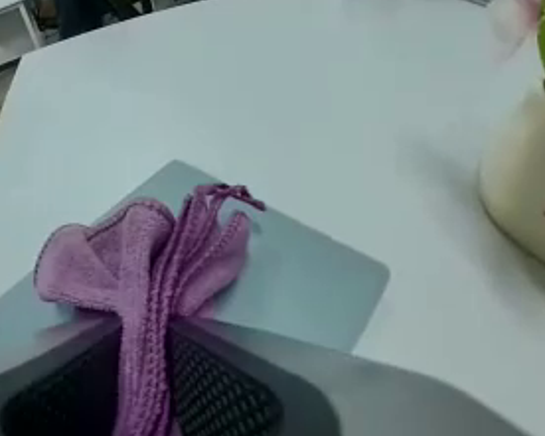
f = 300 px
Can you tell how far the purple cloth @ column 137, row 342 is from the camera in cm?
9.7cm.
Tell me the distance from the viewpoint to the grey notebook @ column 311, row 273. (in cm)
Depth: 15.5cm.
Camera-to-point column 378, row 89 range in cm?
About 30.1cm from the camera.
